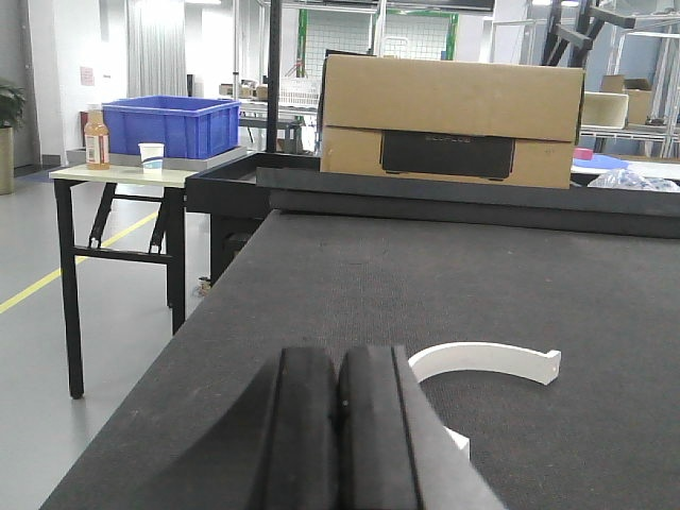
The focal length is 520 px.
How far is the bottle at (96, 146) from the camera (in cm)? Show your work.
Real size ≈ 18.3 cm
Edge pixels: (96, 104), (96, 169)
Apparent size = 169 - 104 = 65 px
Depth = focal length * real size / apparent size = 520 * 18.3 / 65 = 146.4 cm
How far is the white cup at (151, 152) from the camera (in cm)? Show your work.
Real size ≈ 8.3 cm
Edge pixels: (151, 142), (151, 172)
Apparent size = 172 - 142 = 30 px
Depth = focal length * real size / apparent size = 520 * 8.3 / 30 = 143.9 cm
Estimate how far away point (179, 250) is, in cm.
149.0
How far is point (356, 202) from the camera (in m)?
0.973
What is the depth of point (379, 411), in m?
0.086
